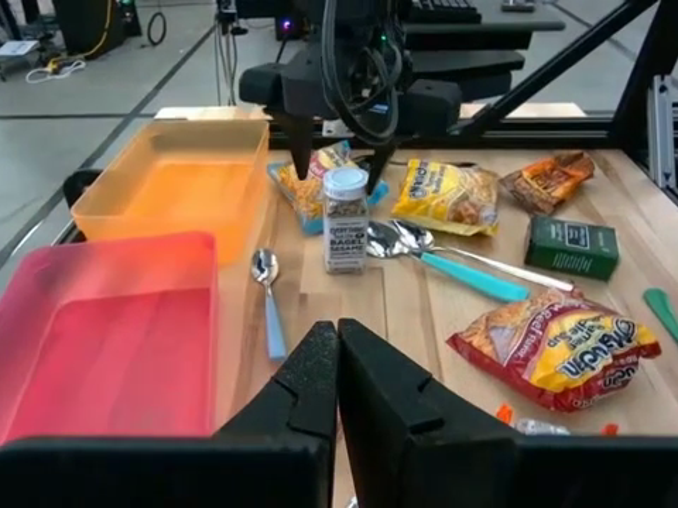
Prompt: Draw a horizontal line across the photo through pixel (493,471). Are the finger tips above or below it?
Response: above

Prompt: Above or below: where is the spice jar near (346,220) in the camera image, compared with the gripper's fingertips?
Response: above

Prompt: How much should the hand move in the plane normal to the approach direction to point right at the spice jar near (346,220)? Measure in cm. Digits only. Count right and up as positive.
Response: [4.2, -6.4]

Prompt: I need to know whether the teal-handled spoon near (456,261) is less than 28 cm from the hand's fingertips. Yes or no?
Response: no

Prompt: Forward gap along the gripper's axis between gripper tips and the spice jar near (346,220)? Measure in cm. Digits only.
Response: 33.9

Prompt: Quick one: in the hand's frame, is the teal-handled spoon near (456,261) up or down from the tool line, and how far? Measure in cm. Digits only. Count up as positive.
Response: -11.8

